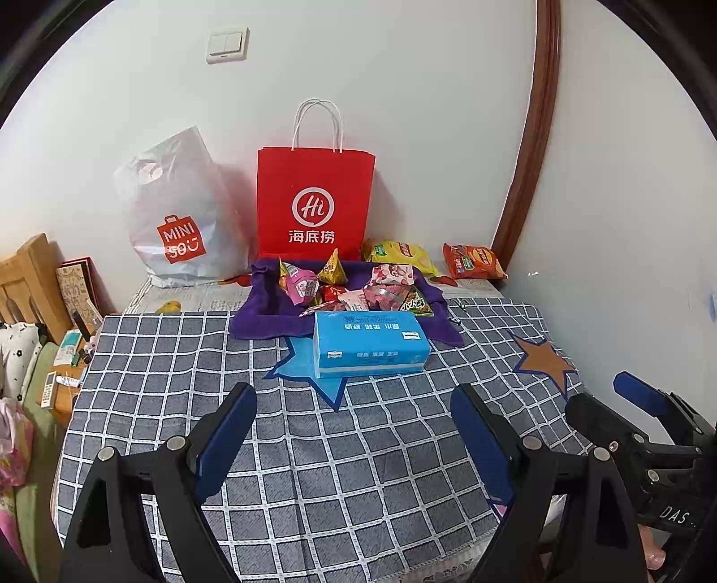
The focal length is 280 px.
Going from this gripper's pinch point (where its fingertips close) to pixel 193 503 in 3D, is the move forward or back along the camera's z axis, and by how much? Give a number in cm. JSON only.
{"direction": "back", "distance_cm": 8.4}

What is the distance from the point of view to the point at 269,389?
346 mm

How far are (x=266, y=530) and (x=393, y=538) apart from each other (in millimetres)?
127

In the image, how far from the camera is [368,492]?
0.249 meters

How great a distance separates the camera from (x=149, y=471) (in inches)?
2.07

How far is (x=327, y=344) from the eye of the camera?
35.4cm

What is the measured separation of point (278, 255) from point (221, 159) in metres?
0.265

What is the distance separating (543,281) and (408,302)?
17.86 inches

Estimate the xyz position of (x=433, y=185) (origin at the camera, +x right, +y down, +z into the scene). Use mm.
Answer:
(208, -324, 643)

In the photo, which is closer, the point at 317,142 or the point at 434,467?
the point at 434,467

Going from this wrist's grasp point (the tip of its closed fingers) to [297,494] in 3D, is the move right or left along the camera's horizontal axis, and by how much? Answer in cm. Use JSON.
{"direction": "left", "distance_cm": 5.7}

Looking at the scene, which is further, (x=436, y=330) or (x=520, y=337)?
(x=520, y=337)

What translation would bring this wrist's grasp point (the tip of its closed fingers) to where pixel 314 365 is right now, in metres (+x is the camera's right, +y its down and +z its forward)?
(-0.056, 0.044, 0.265)

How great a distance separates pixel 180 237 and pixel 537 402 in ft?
2.325

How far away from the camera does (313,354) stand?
398 mm

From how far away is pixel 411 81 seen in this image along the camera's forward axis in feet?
1.494

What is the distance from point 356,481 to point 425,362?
0.227 m

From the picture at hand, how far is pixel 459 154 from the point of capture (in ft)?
1.945

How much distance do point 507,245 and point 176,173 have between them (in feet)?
2.857

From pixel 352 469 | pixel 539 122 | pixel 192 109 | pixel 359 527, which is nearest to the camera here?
pixel 359 527

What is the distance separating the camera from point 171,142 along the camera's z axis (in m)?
0.314

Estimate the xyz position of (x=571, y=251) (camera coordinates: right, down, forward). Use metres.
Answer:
(0.552, -0.151, 0.527)

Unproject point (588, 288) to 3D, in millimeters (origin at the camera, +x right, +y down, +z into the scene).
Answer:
(565, -55, 482)

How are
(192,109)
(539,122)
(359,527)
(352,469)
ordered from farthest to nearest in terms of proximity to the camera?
(539,122) → (192,109) → (352,469) → (359,527)

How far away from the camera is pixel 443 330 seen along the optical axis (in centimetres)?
46.6

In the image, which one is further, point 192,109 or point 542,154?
point 542,154

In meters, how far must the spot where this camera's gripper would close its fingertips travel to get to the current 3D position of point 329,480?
0.193
